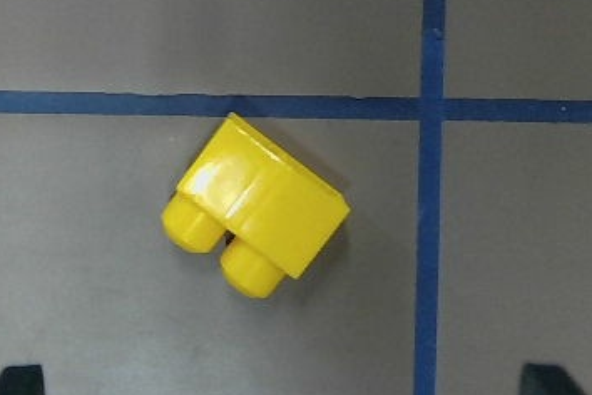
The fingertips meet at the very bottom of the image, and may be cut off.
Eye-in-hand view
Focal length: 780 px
| the yellow brick at (x=256, y=210) forward offset from the jaw tips along the gripper's pointing direction (millimeters) | 159 |
